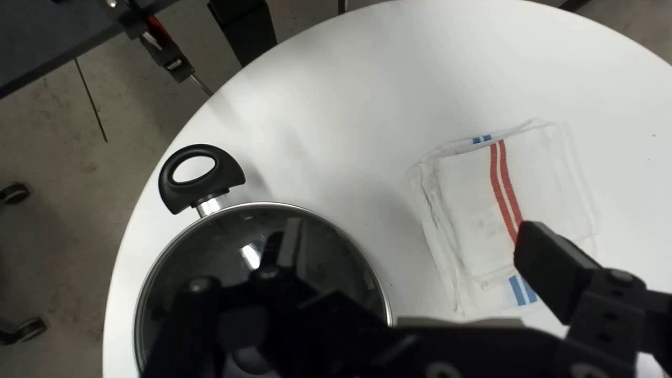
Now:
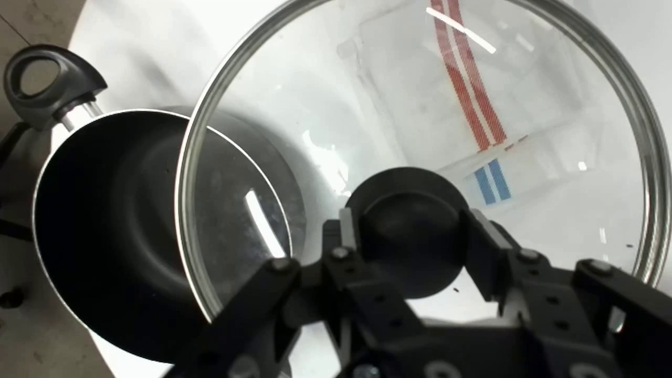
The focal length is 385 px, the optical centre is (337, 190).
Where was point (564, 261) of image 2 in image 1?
hidden
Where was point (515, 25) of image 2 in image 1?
[542, 171]
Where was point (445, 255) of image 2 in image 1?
moved
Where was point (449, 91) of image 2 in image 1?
[498, 212]
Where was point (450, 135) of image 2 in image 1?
[498, 246]
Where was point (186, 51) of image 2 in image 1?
[283, 159]
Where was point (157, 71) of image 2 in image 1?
[254, 172]
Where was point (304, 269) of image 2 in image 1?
on the gripper
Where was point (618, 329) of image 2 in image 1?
on the gripper
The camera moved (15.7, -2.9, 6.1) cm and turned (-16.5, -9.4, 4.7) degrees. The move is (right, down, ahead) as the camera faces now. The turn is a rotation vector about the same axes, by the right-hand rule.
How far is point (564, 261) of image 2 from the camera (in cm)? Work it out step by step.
In image 1: hidden, so can't triangulate
Depth by eye: about 41.2 cm
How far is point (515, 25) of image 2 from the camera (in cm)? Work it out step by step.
In image 1: (542, 171)
Lens distortion: small
Corrected for the turn = (542, 171) rotated by (16.5, 9.4, -4.7) degrees = (643, 22)
Parallax in x = 643 - 515 = 128 px
Pixels from centre = 643 - 337 = 306 px
Depth = (focal length * move right - pixels from centre * move ahead) / parallax = (385 * 15.7 - 306 * 6.1) / 128 = (6044.5 - 1866.6) / 128 = 4177.9 / 128 = 32.6 cm
